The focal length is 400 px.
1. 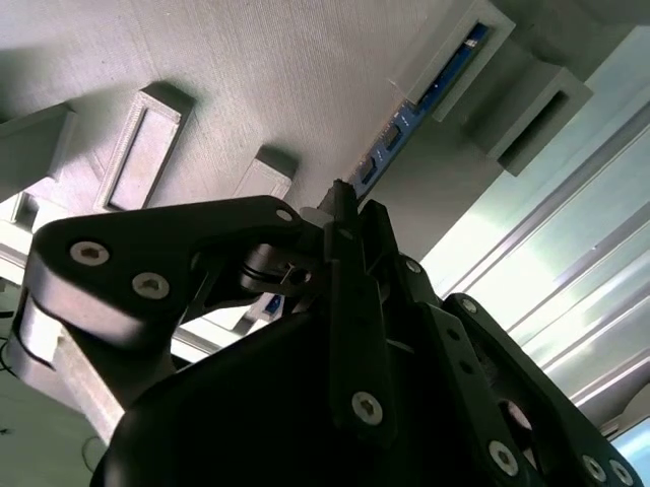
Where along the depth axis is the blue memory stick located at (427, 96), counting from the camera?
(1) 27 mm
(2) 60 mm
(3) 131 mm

3

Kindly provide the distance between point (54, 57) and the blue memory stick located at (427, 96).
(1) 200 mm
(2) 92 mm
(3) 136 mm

3

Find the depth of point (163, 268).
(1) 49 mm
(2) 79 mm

2

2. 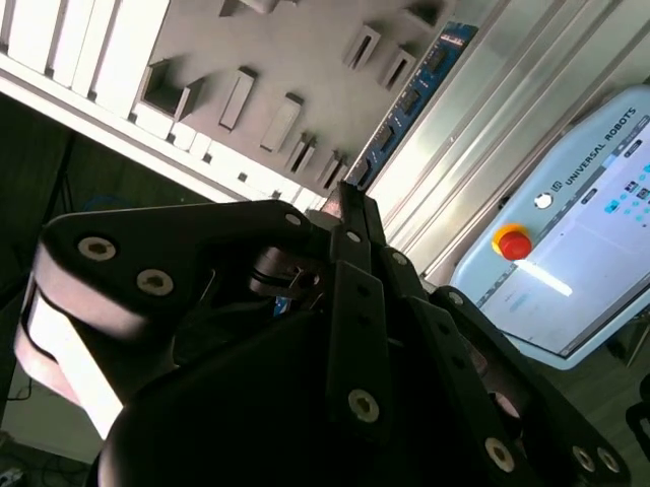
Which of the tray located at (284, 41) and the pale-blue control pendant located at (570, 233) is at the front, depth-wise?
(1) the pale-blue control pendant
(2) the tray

2

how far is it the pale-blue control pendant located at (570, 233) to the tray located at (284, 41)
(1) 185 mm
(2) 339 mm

2

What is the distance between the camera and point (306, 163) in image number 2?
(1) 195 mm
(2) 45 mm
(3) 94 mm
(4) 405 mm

4

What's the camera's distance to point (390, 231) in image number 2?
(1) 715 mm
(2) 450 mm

2

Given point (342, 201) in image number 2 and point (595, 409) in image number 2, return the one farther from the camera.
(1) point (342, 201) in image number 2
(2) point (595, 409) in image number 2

2

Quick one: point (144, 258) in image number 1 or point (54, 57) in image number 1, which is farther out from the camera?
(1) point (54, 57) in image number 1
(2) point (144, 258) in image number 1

1

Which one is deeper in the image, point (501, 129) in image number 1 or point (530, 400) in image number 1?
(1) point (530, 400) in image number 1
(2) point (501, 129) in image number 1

2

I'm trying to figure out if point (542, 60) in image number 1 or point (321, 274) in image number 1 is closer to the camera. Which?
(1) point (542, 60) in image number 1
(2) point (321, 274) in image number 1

2

